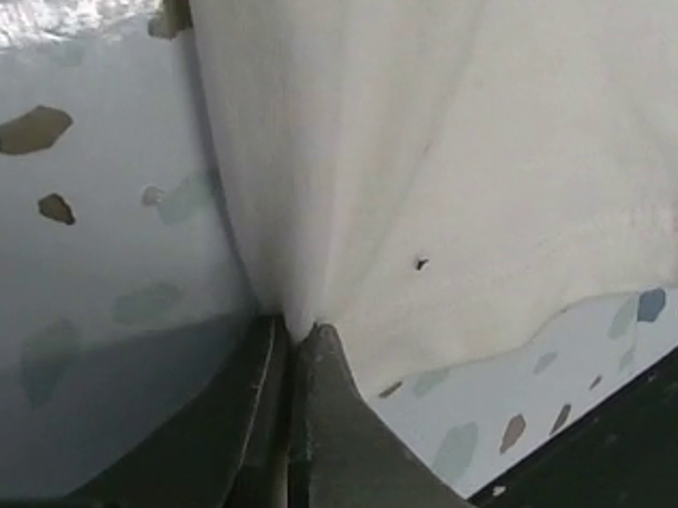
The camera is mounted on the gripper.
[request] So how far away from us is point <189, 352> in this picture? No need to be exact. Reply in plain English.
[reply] Point <189, 352> sits about 14 cm away.
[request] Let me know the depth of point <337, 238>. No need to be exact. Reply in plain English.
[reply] Somewhere near 14 cm.
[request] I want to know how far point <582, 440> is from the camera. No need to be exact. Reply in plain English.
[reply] 24 cm, roughly.
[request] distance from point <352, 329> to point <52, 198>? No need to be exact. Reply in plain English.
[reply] approx 6 cm
